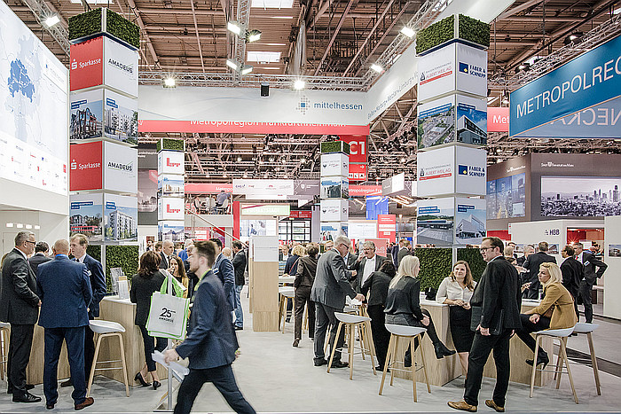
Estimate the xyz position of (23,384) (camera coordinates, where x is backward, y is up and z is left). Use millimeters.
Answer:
(-4605, -1507, 2438)

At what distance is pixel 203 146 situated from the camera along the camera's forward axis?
74.0 ft

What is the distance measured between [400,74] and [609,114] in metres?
3.68

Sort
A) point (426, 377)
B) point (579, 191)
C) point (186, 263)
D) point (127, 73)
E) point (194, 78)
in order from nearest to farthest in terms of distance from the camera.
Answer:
point (426, 377) < point (127, 73) < point (186, 263) < point (194, 78) < point (579, 191)

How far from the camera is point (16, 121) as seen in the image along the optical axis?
7859mm

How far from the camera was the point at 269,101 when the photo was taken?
1198 centimetres

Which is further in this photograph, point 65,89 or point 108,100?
point 65,89

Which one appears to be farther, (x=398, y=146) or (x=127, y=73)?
(x=398, y=146)

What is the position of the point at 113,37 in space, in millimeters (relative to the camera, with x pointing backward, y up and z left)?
(-5680, 1775, 2068)

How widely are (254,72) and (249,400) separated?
35.8ft

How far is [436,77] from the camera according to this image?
599 cm

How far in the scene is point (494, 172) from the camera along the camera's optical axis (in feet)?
66.3

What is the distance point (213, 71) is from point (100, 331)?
11255 millimetres

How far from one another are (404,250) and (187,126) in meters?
5.40

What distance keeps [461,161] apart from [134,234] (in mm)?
3627

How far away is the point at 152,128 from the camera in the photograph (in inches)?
463

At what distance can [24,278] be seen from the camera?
464 cm

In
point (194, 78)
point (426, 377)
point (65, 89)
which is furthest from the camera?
point (194, 78)

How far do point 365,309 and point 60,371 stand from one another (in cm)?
339

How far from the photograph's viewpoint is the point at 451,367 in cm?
539

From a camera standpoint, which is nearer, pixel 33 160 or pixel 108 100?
pixel 108 100

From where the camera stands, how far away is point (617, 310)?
1009 cm

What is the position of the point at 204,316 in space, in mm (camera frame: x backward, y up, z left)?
(-2979, -599, 582)
